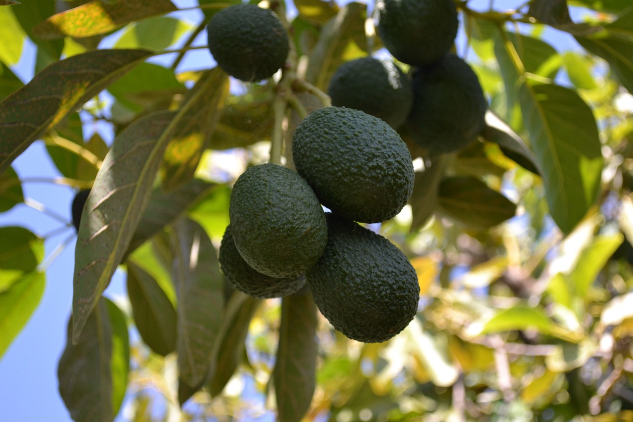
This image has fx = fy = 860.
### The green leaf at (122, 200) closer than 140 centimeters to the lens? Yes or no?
yes

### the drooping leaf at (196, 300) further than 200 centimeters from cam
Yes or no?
no

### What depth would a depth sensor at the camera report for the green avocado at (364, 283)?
around 54.1 centimeters

